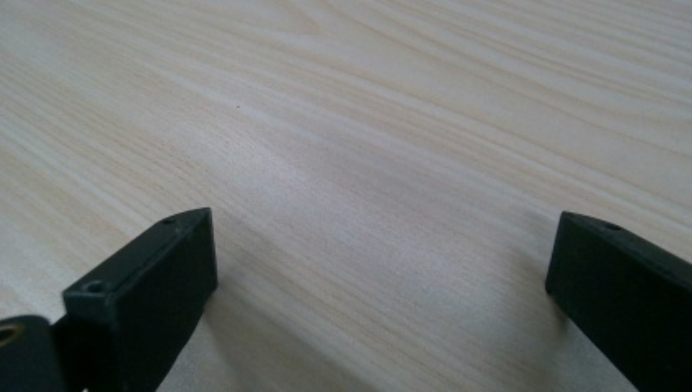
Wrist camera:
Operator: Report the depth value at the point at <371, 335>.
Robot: 0.093 m.
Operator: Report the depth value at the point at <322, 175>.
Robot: 0.115 m.
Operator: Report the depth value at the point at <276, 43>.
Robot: 0.144 m.
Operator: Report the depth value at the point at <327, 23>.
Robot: 0.149 m.
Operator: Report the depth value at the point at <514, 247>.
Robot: 0.103 m.
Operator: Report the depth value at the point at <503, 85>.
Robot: 0.132 m.
